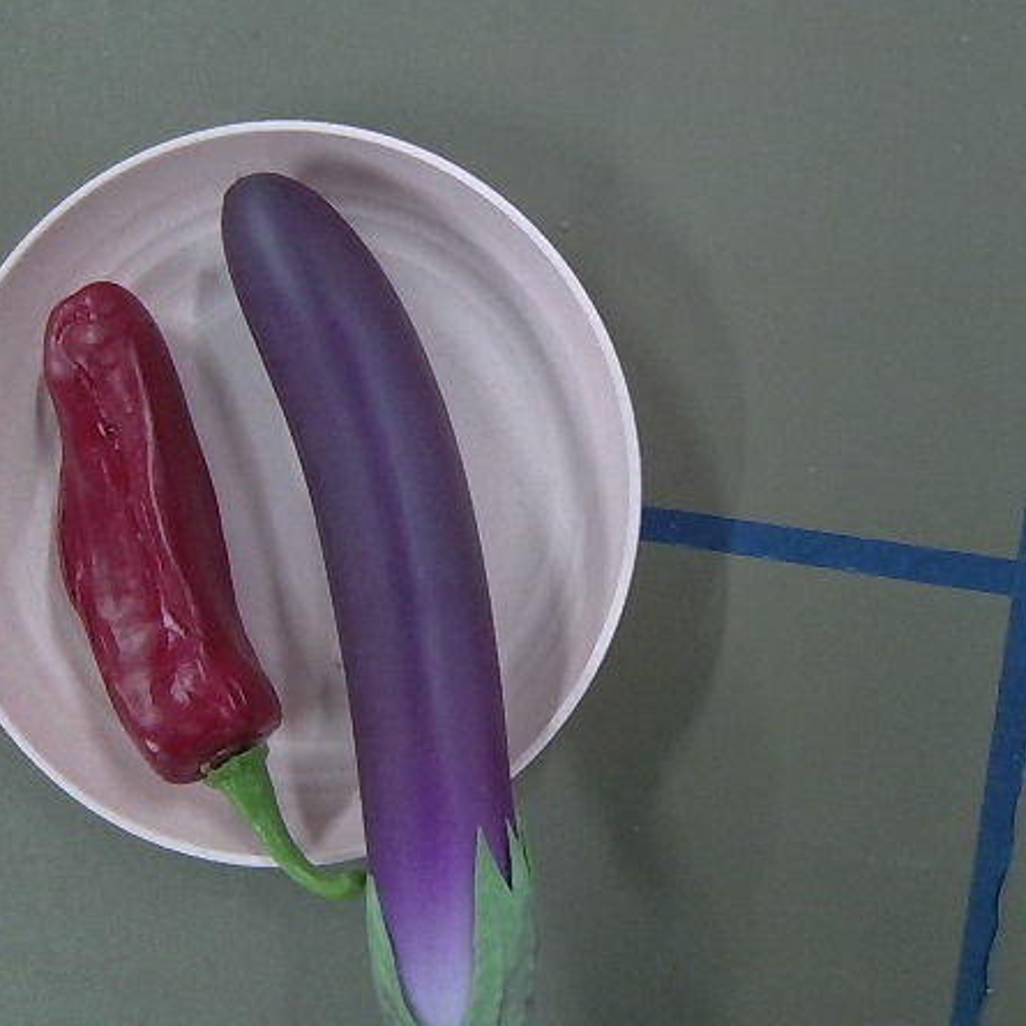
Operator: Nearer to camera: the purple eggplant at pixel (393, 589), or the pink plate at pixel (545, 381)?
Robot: the purple eggplant
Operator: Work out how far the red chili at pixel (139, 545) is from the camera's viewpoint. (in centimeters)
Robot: 28.1 centimeters
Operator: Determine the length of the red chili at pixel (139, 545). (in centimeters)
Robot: 13.3 centimeters
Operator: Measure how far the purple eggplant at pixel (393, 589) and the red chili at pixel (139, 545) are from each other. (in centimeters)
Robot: 7.6 centimeters
